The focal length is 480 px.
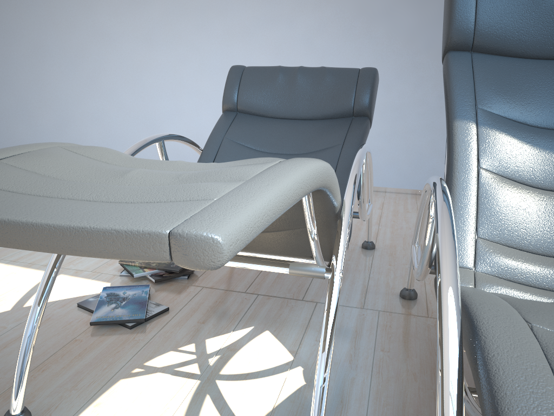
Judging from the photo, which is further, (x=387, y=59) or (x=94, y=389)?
(x=387, y=59)

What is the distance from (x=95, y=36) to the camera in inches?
174

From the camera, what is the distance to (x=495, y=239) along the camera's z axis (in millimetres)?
1259

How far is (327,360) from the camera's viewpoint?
106cm

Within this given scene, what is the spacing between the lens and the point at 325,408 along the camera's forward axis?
3.42 ft

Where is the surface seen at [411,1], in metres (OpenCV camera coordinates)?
(1.04, -1.59, 3.70)

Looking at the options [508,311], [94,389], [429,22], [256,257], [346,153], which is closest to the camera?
[508,311]

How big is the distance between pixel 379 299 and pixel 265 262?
3.19 feet

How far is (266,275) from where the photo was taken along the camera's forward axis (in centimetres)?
224

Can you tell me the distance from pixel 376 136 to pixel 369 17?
0.94m

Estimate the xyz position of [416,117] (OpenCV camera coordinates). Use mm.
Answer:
(1130, -735, 3890)

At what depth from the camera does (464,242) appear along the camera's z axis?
1.24 metres

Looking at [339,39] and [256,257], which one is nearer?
[256,257]

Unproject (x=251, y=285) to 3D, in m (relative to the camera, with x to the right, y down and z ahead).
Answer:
(-0.11, 0.34, 2.12)

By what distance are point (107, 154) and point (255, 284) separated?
1.16 metres

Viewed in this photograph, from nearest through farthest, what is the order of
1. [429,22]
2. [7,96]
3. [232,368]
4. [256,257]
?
[232,368], [256,257], [429,22], [7,96]

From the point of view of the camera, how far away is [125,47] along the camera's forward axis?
14.4ft

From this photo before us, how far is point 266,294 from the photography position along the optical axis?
203 cm

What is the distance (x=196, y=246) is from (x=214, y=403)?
0.92m

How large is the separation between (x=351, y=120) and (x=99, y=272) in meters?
1.38

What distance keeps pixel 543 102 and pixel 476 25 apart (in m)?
0.31

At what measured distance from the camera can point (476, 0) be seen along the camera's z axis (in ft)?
4.88
